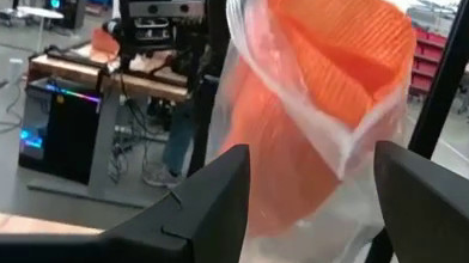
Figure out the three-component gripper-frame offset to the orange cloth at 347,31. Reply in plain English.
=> The orange cloth at 347,31 is 1.1 cm right, 3.1 cm up and 2.7 cm forward.
